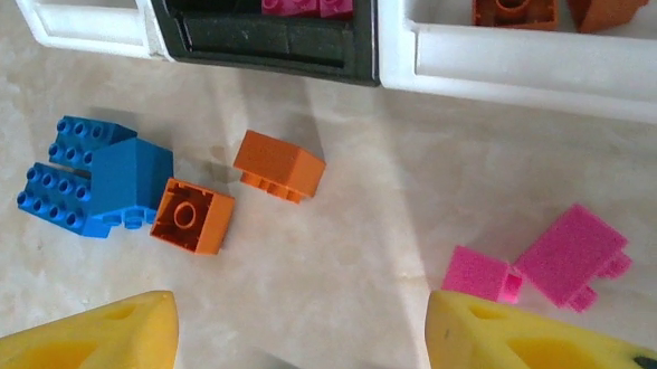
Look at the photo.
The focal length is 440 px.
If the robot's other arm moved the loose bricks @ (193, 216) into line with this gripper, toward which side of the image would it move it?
Right.
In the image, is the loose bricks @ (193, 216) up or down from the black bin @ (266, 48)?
Down.
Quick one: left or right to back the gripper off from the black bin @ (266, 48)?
Right.
